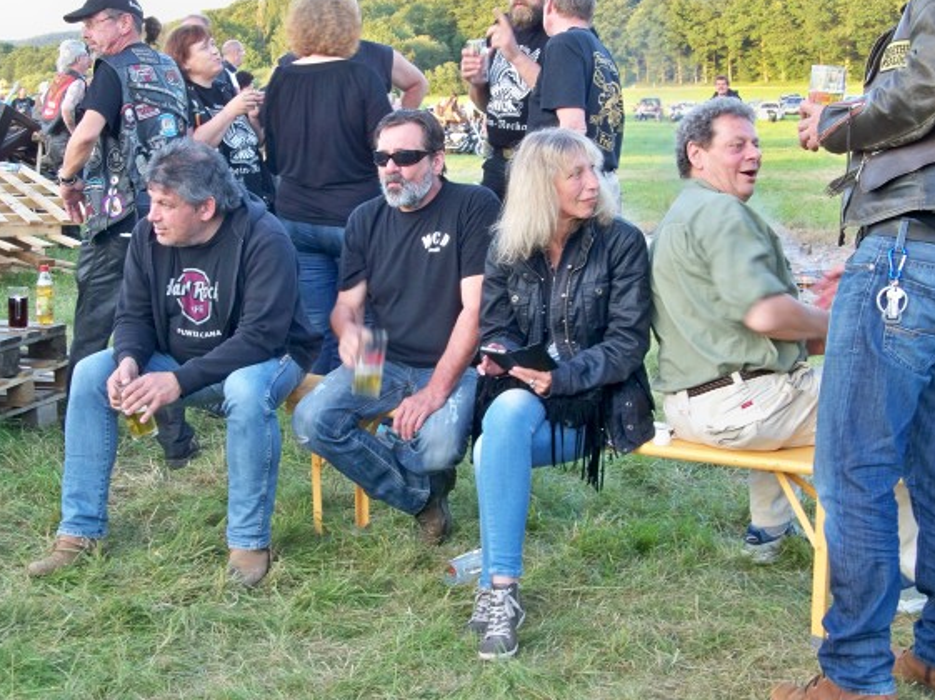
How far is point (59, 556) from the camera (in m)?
4.53
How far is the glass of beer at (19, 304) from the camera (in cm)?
615.0
